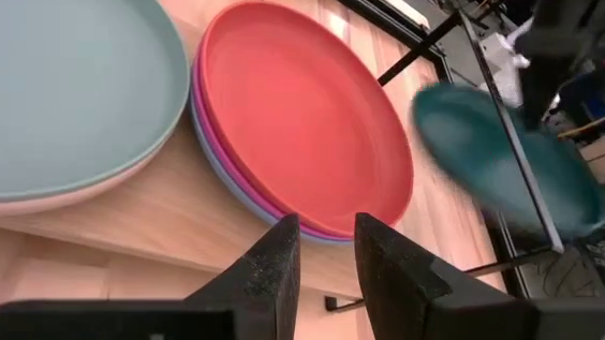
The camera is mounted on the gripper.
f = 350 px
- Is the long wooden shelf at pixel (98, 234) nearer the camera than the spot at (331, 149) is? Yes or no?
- Yes.
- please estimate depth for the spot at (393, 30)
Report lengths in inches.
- That's 25.6in.
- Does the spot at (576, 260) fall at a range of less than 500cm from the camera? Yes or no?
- Yes.
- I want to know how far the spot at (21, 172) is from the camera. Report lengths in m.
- That's 0.169m.
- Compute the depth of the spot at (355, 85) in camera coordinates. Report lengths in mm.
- Looks like 343mm.
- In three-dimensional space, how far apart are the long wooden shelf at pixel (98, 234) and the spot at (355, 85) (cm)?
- Just about 25.6cm.
